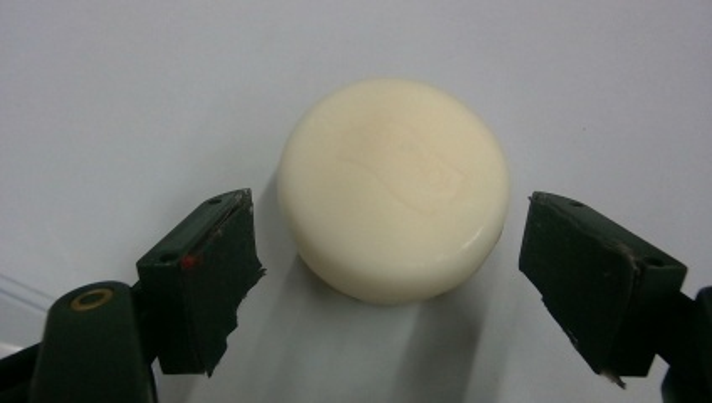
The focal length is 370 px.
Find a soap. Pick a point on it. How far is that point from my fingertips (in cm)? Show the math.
Where the fingertips would meet: pixel (387, 225), depth ≈ 11.4 cm
Soap: pixel (395, 190), depth ≈ 9.5 cm
Forward = object depth − fingertip depth = 9.5 − 11.4 = -1.9 cm
Right of the fingertips ≈ 0.1 cm
Down from the fingertips ≈ -1.0 cm
Distance = √(forward² + right² + down²) = √((-1.9)² + 0.1² + (-1.0)²) = 2.1 cm
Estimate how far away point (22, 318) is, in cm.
11.6
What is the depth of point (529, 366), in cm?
11.5
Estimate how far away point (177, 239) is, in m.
0.07
